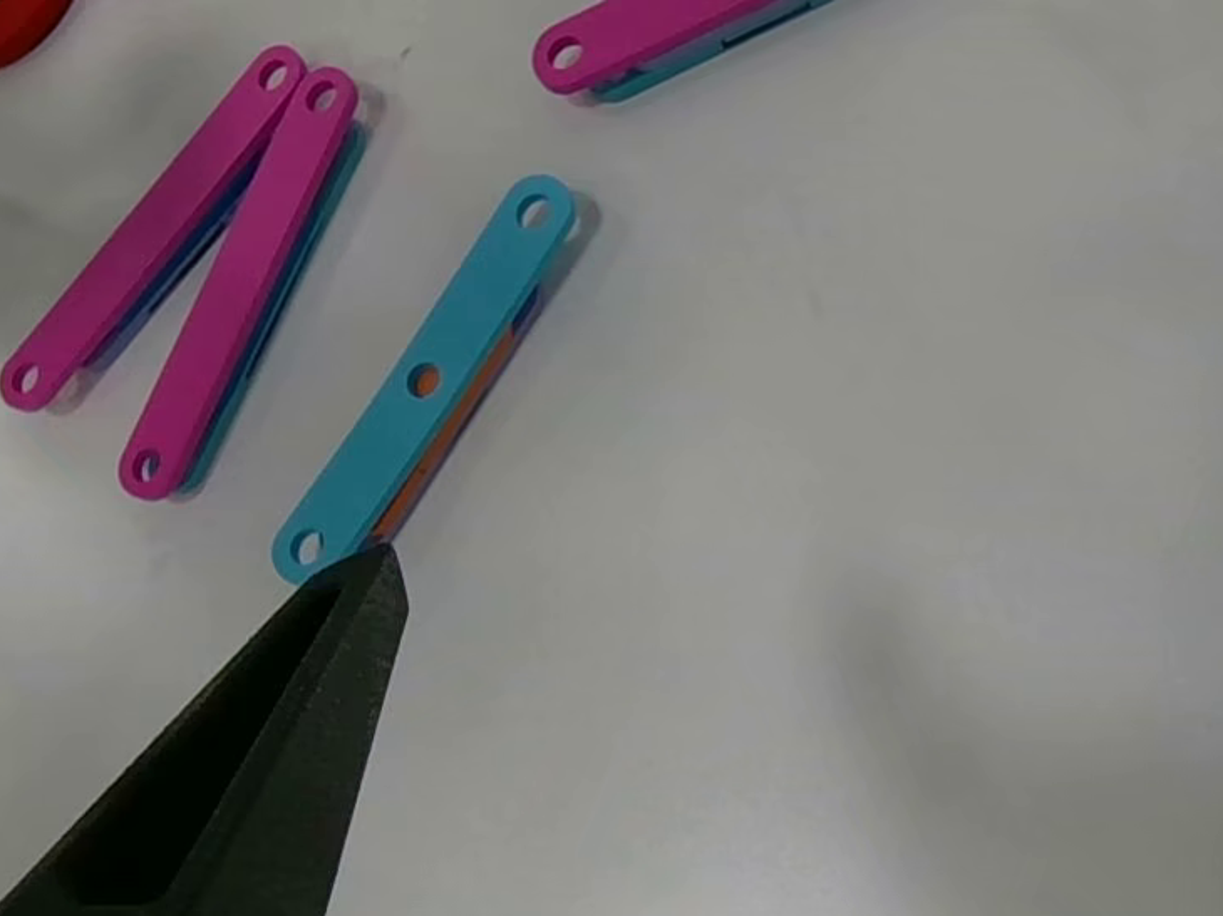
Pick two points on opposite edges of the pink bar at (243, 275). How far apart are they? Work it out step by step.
Physical span ≈ 12.8 cm
Endpoints: (140, 497), (339, 70)
Apparent span = sqrt((339 - 140)^2 + (497 - 70)^2) = 471 px
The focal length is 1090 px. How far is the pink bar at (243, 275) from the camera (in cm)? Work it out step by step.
Distance = focal length * physical span / apparent span = 1090 * 12.8 / 471 = 29.6 cm
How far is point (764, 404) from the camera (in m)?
0.25
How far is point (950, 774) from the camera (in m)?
0.22
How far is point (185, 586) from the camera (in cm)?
29.1
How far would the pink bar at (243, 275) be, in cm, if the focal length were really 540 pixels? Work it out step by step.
Distance = focal length * physical span / apparent span = 540 * 12.8 / 471 = 14.7 cm
